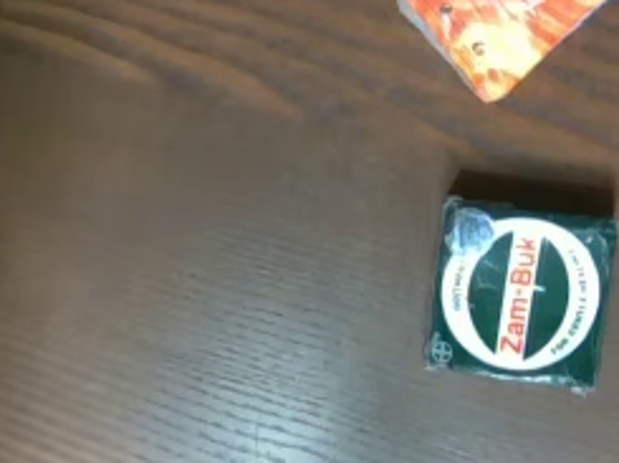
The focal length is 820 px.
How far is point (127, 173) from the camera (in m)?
0.341
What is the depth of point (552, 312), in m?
0.295
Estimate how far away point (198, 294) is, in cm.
34.3
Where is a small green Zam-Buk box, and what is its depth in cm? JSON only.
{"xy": [526, 259], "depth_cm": 29.4}
